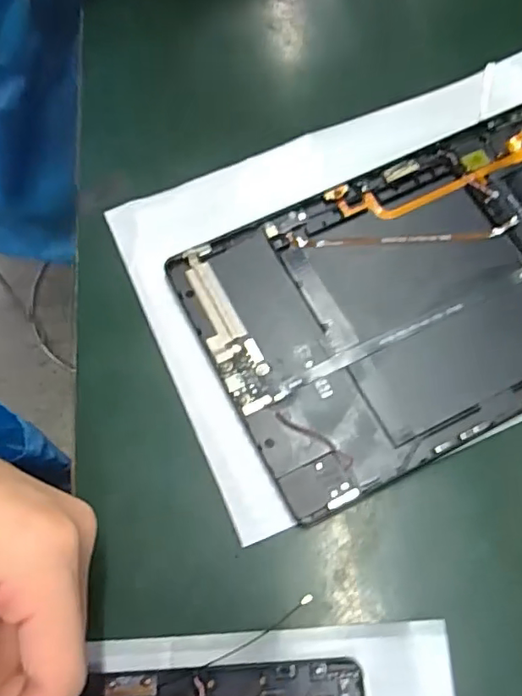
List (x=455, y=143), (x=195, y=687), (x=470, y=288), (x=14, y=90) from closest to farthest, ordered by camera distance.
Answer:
(x=195, y=687), (x=470, y=288), (x=455, y=143), (x=14, y=90)

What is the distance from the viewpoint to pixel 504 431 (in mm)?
260

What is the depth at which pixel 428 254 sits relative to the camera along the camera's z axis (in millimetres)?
306

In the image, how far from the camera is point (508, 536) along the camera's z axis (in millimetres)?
243

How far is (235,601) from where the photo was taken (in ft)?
0.775

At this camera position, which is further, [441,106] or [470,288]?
[441,106]

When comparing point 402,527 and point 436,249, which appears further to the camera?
point 436,249

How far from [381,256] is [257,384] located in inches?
3.86

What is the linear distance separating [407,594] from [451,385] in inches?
3.96

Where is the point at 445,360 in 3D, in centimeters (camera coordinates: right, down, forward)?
(9.2, 0.7, 27.7)

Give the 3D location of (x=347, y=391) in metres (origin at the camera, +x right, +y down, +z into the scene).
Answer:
(0.043, 0.022, 0.274)

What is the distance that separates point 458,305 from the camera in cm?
29.0

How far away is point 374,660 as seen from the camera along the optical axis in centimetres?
21.6

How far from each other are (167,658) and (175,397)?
0.118 meters

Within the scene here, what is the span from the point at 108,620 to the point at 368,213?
9.53 inches

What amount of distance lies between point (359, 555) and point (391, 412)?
0.226 feet

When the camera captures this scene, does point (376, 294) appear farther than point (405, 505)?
Yes

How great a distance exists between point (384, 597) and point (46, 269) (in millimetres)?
1099

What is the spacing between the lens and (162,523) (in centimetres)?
25.7

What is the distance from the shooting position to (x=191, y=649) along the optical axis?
228 mm

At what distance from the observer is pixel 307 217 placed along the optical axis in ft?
1.044

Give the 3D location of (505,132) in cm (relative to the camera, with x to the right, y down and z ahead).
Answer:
(14.1, -12.1, 33.6)

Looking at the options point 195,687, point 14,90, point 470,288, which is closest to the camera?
point 195,687
